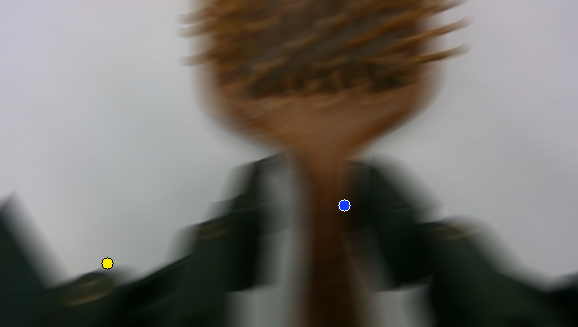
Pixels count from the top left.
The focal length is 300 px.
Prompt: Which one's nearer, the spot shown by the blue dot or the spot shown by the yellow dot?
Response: spot shown by the blue dot

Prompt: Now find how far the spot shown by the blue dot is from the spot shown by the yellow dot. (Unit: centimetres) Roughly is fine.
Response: 10

